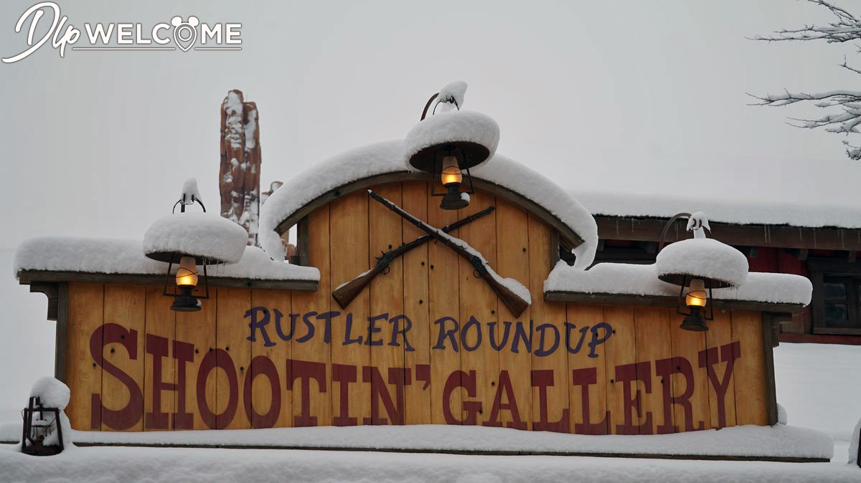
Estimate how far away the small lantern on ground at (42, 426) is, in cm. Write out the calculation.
Opposite edges: (38, 396), (38, 456)
Real size ≈ 36.5 cm
Size in the image = 456 - 396 = 60 px
Focal length ≈ 960 px
Depth = focal length * real size / size in the image = 960 * 36.5 / 60 = 584.0 cm
